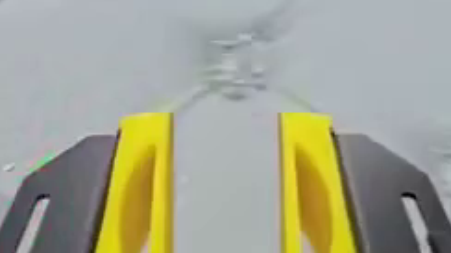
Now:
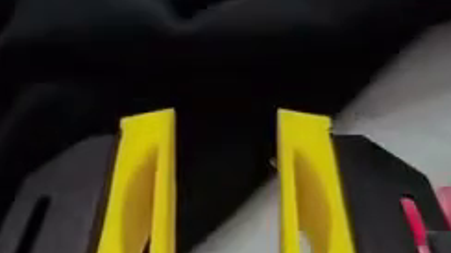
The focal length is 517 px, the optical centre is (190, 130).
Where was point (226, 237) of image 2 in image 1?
out of view
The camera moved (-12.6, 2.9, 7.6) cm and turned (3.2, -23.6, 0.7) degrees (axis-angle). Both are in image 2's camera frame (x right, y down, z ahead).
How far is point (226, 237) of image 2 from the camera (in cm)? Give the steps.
Match in image 1: out of view, so can't triangulate
Depth by eye: about 23.3 cm
